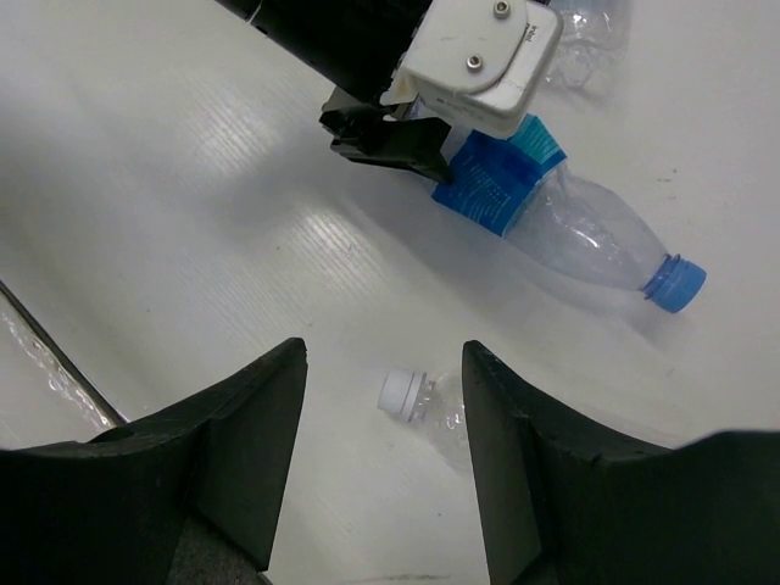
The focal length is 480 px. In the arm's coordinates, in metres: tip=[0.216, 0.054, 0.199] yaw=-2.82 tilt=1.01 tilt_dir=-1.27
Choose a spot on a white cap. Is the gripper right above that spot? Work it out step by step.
White cap: at (405, 394)
Where the gripper would land: (385, 354)
Offset right in the image ≈ 0.012 m
Offset up in the image ≈ -0.024 m
Image right, in the arm's axes = (cos(yaw), sin(yaw)) = (cos(-2.82), sin(-2.82)) = (-0.949, -0.316)
Image up, in the arm's axes = (-sin(yaw), cos(yaw)) = (0.316, -0.949)
Move = offset right · image right + offset up · image up = 0.012 · (-0.949, -0.316) + (-0.024) · (0.316, -0.949) = (-0.019, 0.019) m
New position = tip + move = (0.216, 0.054) + (-0.019, 0.019) = (0.197, 0.073) m
Distance to move = √((-0.019)² + 0.019²) = 0.027 m
Lined up (within 0.02 m)? 0.027 ≥ 0.02, so no
